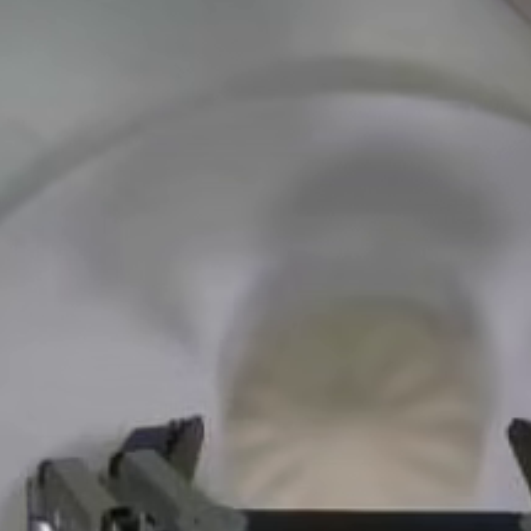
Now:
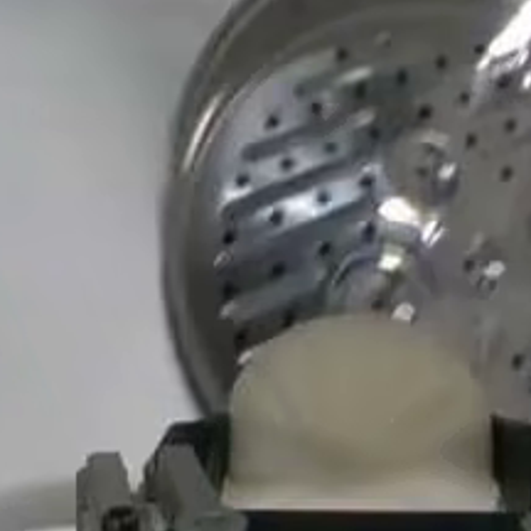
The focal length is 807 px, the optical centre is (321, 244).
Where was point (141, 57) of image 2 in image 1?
out of view
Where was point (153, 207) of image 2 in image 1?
out of view
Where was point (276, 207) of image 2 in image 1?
out of view
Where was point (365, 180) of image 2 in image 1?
out of view
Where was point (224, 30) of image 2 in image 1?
out of view
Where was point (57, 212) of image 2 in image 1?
out of view
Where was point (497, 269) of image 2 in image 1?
out of view
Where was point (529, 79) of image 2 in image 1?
out of view
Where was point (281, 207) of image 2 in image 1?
out of view
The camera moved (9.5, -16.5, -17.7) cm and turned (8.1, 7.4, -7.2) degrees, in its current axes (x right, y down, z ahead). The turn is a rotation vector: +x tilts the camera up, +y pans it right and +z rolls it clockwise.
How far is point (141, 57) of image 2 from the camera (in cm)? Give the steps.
Same point in image 1: out of view, so can't triangulate
Estimated depth ≈ 56.8 cm
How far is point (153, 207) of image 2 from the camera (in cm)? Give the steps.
Same point in image 1: out of view, so can't triangulate
Estimated depth ≈ 53.4 cm
